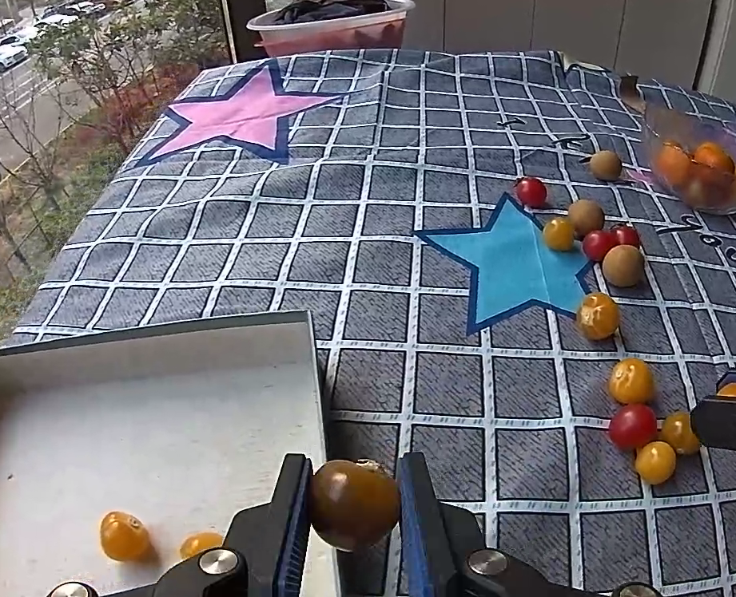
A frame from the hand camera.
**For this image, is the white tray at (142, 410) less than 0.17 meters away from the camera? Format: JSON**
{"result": false}

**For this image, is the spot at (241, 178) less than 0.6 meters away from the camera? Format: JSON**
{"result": true}

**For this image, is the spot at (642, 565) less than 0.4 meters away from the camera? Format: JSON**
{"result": true}

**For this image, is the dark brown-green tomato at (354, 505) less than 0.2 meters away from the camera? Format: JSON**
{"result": true}

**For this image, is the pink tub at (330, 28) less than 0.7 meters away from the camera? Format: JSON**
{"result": false}

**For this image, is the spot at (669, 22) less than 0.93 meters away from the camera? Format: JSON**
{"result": false}

